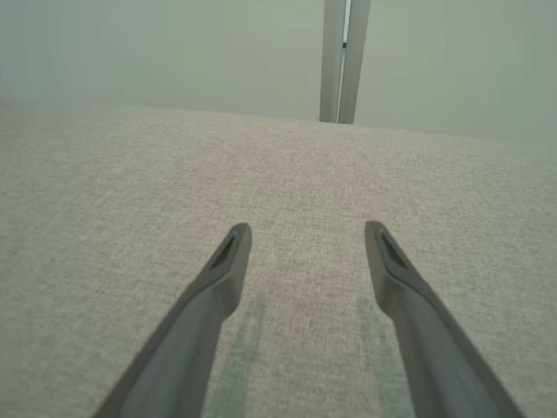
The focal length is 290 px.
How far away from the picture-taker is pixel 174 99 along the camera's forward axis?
2.190 ft

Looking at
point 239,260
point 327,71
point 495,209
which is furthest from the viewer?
point 327,71

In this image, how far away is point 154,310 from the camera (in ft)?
0.413

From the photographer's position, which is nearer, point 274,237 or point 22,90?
point 274,237

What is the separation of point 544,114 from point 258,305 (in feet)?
2.132

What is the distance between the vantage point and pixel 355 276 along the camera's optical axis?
136 millimetres

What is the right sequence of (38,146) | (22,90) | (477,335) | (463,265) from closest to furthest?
(477,335)
(463,265)
(38,146)
(22,90)

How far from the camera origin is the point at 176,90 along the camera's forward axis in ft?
2.138

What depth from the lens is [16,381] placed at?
0.106 m

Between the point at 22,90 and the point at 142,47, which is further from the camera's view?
the point at 22,90

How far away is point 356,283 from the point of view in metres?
0.133

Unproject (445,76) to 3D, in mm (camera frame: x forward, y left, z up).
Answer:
(493, -304, 241)

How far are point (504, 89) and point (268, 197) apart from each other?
1.799 feet

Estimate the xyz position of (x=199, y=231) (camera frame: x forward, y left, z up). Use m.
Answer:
(0.160, 0.043, -0.013)

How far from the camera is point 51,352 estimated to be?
11.4 cm

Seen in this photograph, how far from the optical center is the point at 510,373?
0.332 ft

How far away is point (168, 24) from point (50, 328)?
62.1 cm

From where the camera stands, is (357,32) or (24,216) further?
(357,32)

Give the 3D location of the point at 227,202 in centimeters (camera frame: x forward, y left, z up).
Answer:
(18.1, 3.2, 0.4)

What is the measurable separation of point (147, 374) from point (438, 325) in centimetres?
6.4

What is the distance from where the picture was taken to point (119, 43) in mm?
617

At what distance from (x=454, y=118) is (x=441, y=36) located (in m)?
0.153

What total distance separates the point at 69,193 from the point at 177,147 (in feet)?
0.275
